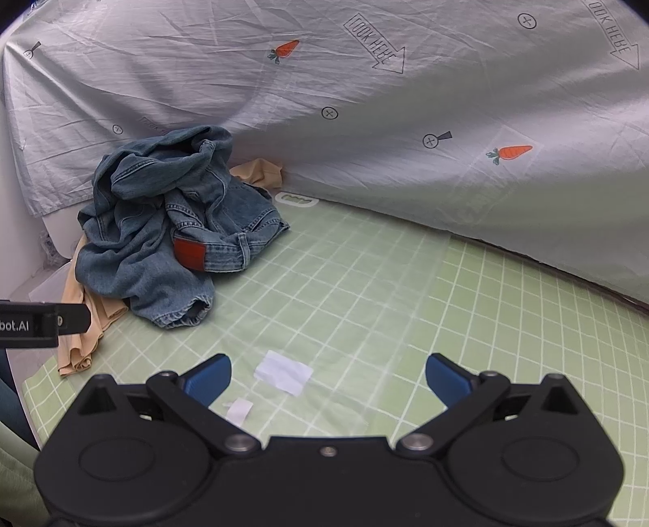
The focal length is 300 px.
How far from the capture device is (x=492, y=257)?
47.5cm

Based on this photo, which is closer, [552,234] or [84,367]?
[84,367]

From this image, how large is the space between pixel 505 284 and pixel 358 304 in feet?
0.795

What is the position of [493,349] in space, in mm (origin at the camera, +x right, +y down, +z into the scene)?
(206, 86, 340)

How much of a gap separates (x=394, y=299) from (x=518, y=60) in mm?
426

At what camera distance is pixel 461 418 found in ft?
0.209

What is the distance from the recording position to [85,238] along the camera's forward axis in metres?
0.379

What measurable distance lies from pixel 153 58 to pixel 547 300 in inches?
35.11

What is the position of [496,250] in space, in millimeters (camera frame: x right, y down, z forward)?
(301, -58, 490)

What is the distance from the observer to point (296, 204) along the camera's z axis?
1.957ft

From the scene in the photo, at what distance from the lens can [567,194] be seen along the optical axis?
0.347 meters

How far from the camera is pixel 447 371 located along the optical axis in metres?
0.109

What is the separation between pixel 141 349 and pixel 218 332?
0.109 meters

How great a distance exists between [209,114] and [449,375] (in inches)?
26.06

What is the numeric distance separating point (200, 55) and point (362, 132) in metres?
0.400

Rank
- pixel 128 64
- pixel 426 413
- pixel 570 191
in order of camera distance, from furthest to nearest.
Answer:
pixel 128 64 → pixel 570 191 → pixel 426 413

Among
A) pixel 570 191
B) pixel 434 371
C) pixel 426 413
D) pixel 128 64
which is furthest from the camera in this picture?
pixel 128 64

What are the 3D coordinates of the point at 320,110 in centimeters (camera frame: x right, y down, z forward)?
(-2.1, -31.2, 48.3)

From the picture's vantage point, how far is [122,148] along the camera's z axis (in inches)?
14.42

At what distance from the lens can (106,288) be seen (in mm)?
342

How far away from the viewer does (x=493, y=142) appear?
0.387 m

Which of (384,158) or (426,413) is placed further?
(384,158)
